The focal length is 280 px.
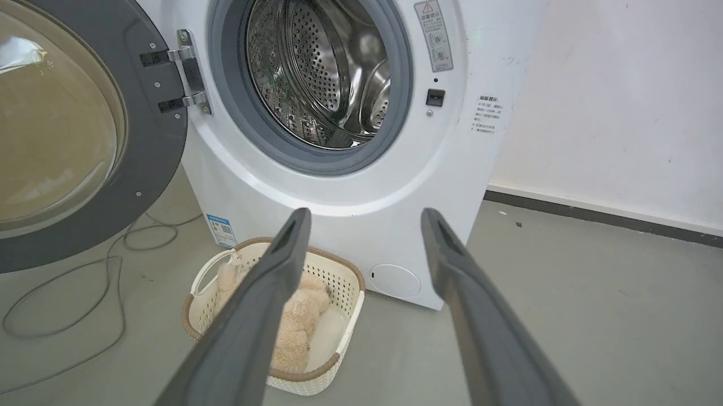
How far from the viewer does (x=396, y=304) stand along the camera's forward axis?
660mm

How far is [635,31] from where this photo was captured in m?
0.599

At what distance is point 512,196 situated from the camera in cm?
94.3

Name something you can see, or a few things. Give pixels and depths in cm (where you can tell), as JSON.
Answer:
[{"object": "thin cable", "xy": [107, 270]}, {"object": "white wall", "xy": [610, 113], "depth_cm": 71.2}]

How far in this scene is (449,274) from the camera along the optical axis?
0.083m

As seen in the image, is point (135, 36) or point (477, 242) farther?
point (477, 242)

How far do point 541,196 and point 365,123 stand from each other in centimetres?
62.4

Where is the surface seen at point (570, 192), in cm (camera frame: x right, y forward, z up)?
(66.9, 86.8, 3.1)

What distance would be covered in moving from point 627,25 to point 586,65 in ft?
0.363

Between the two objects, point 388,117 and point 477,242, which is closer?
point 388,117

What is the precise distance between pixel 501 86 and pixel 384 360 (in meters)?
0.530

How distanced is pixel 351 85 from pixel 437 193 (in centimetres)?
48.5

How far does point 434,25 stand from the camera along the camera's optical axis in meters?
0.326

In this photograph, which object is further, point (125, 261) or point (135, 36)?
point (125, 261)

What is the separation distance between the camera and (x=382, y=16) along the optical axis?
33.6 cm

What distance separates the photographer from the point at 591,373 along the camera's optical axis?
0.540 m

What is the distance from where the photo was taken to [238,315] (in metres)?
0.067

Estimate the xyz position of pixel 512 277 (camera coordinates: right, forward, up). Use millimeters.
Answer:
(402, 731, -199)
